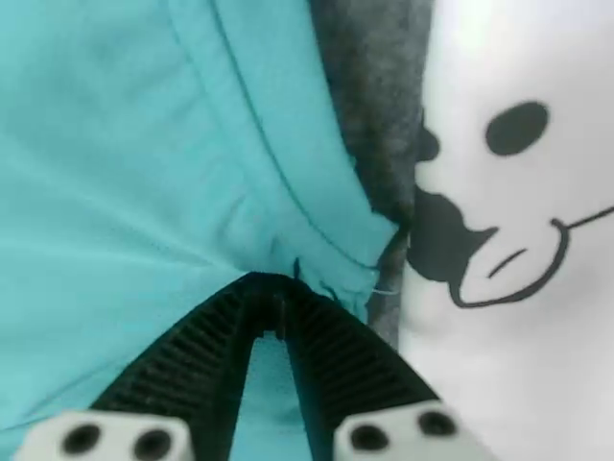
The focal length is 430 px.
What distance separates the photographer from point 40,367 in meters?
0.126

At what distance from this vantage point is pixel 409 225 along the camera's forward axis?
104 mm

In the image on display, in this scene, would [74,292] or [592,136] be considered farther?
[74,292]

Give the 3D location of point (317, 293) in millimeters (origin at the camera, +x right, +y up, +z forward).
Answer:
(4, -18, 114)

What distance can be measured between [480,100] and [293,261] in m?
0.059

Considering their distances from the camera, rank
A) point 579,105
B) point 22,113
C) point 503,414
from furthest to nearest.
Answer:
point 503,414 > point 22,113 > point 579,105

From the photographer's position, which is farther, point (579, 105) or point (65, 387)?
point (65, 387)

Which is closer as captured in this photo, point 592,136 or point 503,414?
point 592,136

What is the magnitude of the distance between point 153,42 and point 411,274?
0.240 ft

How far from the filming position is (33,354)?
125 millimetres

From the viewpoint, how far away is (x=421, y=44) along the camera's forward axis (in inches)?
3.32

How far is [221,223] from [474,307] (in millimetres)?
62

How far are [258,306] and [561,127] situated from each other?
7.8cm

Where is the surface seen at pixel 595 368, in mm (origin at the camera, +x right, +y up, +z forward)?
(70, -34, 103)

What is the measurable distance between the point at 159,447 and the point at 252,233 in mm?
50

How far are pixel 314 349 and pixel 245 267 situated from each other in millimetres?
29

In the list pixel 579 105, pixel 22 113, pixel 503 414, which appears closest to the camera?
pixel 579 105

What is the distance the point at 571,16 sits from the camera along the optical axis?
6.1 centimetres

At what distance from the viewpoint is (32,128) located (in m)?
0.092

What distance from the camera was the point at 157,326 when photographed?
121 mm

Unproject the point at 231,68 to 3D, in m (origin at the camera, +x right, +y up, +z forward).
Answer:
(-0.014, 0.031, 0.085)

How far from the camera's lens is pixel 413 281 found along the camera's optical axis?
10.1 cm

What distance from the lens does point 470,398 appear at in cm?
11.3
